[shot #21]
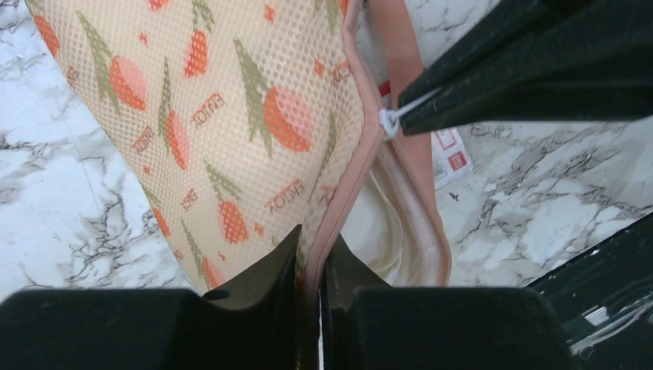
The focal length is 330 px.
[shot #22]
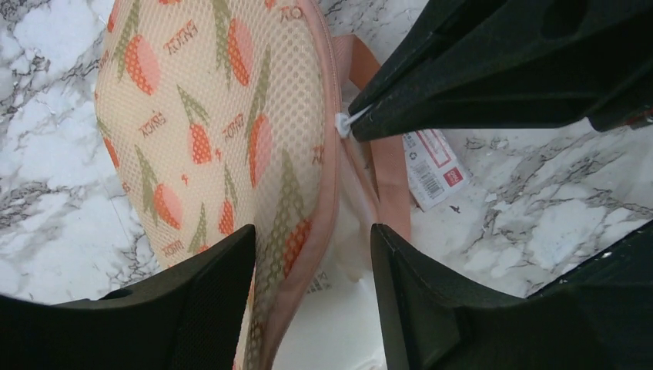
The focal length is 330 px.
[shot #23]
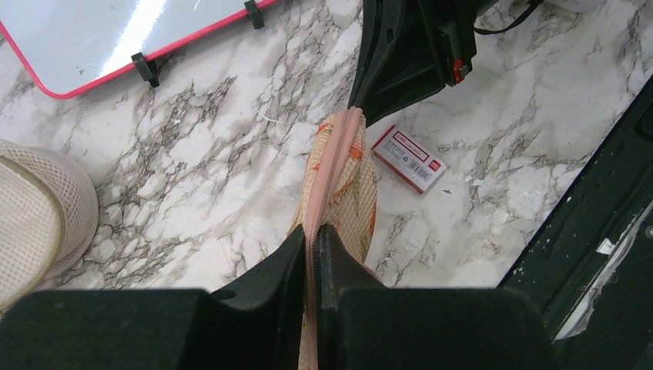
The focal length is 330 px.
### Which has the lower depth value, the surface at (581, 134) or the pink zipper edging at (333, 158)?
pink zipper edging at (333, 158)

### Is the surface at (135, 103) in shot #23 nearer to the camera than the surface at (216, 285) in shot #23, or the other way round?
surface at (216, 285) in shot #23

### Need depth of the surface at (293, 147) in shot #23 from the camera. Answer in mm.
382

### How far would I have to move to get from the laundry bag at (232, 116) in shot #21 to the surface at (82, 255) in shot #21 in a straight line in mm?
176

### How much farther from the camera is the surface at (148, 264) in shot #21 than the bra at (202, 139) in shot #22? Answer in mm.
60

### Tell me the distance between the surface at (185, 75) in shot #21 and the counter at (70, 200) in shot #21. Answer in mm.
142

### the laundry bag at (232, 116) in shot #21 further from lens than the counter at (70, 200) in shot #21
No

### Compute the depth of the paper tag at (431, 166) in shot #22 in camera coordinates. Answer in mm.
215

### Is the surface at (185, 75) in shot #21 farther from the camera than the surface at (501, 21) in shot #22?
Yes

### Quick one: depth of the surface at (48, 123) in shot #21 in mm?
214

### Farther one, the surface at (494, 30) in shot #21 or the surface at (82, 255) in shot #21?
surface at (82, 255) in shot #21

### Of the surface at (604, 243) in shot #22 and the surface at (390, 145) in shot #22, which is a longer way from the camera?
surface at (604, 243) in shot #22

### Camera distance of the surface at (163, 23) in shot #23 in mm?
384

